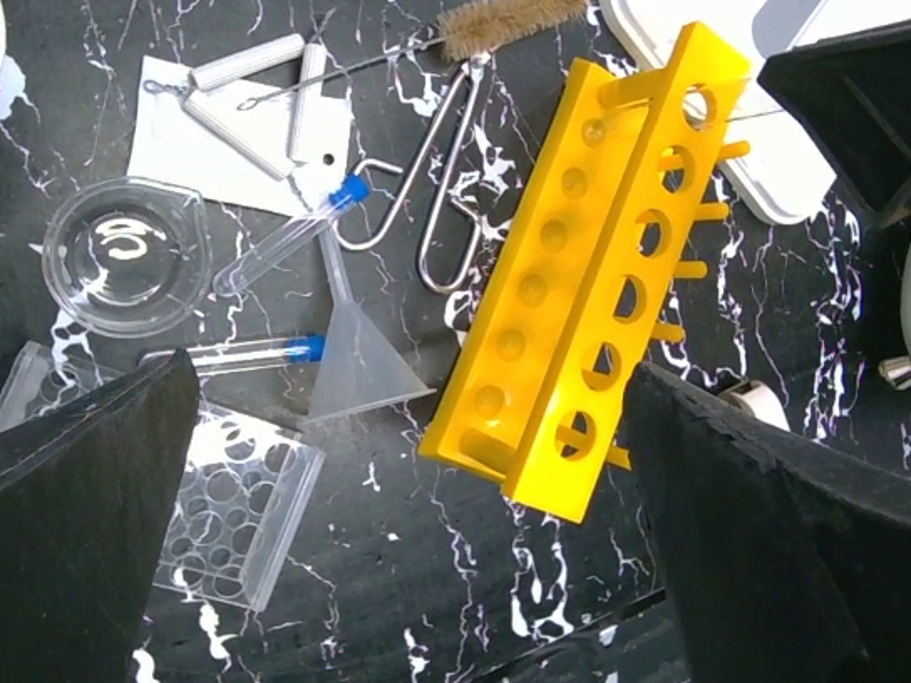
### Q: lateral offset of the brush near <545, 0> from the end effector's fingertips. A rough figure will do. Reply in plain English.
From here, 69 mm to the right.

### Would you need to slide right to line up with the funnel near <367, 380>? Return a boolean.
False

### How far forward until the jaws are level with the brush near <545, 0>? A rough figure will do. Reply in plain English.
About 271 mm.

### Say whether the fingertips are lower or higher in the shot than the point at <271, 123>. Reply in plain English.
The fingertips are lower in the shot.

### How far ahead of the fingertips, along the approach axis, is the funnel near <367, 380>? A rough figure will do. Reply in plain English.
103 mm or so.

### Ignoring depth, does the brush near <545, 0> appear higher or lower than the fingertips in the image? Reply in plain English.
The brush near <545, 0> is higher in the image.

